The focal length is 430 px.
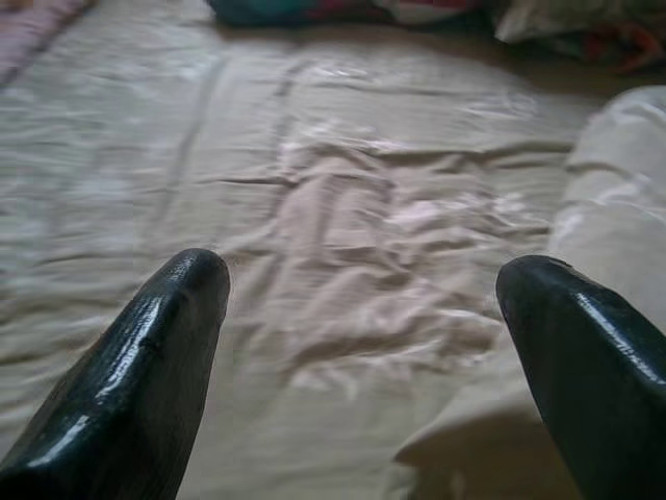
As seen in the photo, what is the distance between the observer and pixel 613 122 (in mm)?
542

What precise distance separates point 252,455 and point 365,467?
0.305 ft

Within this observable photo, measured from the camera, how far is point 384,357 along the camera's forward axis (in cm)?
40.1

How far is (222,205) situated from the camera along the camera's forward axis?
53.8 cm

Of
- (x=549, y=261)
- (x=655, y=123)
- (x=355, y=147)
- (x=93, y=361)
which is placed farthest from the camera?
(x=355, y=147)

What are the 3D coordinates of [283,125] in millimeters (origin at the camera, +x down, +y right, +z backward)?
(-201, -82, -665)

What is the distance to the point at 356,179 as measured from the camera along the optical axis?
584 millimetres

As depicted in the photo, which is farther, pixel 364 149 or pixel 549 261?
pixel 364 149

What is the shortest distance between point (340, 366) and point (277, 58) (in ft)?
2.137

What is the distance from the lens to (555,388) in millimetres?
79

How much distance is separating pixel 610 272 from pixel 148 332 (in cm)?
39.0

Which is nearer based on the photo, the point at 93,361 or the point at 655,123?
the point at 93,361

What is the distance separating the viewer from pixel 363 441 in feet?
1.150

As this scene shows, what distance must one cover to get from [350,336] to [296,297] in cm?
7.4

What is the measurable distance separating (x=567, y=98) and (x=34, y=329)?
889 mm

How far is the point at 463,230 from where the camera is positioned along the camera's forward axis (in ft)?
1.728

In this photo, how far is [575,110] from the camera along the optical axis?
0.739 meters

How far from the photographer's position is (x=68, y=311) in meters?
0.425

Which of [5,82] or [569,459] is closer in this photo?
[569,459]

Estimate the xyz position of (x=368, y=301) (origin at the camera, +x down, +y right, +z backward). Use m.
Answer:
(0.053, 0.036, -0.444)

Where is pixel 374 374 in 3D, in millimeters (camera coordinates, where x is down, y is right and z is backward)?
(114, 36, -390)

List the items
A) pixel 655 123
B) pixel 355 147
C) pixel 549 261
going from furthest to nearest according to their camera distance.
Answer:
1. pixel 355 147
2. pixel 655 123
3. pixel 549 261

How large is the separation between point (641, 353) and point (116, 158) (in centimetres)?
65.8
